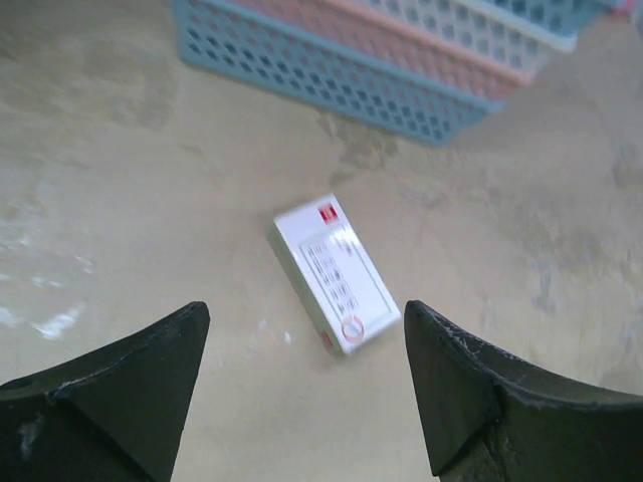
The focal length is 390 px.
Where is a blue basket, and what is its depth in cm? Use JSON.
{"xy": [228, 39], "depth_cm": 30.1}
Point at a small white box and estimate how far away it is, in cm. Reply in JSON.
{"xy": [347, 300], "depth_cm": 29.0}
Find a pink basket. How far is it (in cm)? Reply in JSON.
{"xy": [356, 25], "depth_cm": 27.5}
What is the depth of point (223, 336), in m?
0.29
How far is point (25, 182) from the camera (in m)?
0.28
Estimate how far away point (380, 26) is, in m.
0.27
